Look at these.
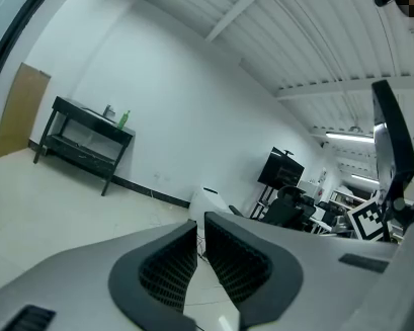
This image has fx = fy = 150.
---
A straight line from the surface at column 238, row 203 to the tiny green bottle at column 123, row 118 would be 2.63 metres long.
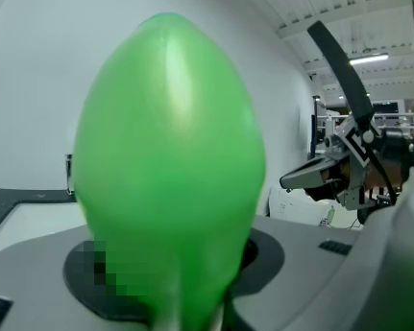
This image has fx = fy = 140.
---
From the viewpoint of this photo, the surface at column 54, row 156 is 0.39 metres away.
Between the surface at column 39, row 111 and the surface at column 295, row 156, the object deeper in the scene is the surface at column 295, row 156.
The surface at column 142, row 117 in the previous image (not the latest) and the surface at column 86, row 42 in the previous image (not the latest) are 1.24 metres apart.
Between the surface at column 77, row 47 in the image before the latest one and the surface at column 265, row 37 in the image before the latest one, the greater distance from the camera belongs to the surface at column 265, row 37 in the image before the latest one.
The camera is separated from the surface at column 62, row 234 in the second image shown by 0.26 metres.
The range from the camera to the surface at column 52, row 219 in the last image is 0.29 metres.
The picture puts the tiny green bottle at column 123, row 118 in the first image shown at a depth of 1.53 metres.
